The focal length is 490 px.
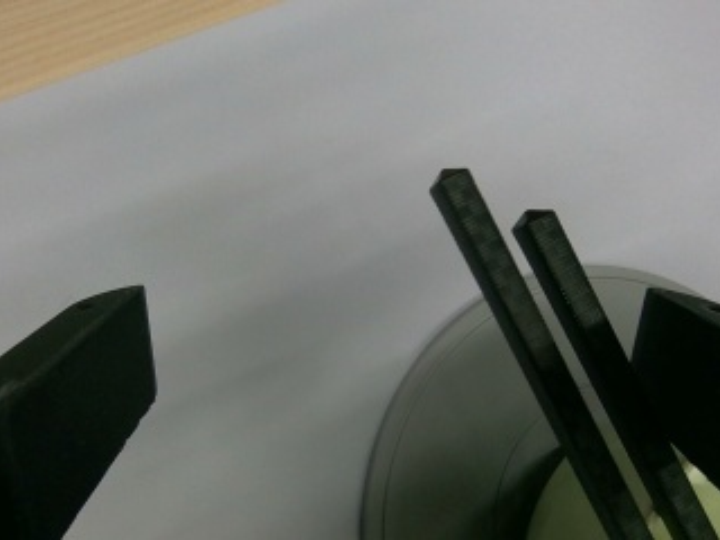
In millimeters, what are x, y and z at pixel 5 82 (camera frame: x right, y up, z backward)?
(-121, 64, -163)

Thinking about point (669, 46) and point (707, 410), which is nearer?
point (707, 410)

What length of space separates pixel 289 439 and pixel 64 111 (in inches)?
4.74

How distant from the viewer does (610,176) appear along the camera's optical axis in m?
0.174

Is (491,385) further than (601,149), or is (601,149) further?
(601,149)

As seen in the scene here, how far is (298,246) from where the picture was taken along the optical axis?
0.152 metres

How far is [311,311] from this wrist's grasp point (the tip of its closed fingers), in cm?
4.3

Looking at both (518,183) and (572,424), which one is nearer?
(572,424)

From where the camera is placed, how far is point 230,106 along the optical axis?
15.4cm

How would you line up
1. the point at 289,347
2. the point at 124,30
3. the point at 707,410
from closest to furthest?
the point at 707,410, the point at 289,347, the point at 124,30

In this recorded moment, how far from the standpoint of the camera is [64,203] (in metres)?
0.142

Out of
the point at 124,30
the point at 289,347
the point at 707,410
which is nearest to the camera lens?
the point at 707,410

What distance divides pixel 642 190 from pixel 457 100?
7.4 cm

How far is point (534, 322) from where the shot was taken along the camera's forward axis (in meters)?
0.078

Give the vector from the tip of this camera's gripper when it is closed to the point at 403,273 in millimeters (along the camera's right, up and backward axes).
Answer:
(7, 6, -43)

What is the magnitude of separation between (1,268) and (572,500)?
0.561 ft

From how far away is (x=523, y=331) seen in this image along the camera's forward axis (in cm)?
7.8

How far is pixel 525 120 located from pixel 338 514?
0.143 m

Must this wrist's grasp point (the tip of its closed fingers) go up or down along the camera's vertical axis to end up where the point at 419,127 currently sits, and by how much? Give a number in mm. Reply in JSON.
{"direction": "up", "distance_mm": 55}

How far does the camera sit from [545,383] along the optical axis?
0.079 metres

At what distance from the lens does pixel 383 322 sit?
154 millimetres

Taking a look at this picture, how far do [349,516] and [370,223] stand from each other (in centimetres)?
8.9

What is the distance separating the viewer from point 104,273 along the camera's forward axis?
14.1 centimetres

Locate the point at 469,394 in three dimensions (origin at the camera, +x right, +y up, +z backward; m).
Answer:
(0.034, -0.039, -0.153)

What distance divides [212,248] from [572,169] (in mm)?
125

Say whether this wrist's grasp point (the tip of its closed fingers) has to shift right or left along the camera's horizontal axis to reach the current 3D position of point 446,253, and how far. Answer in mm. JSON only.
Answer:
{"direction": "right", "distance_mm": 22}

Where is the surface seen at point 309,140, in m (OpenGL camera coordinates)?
(-0.016, 0.042, -0.157)
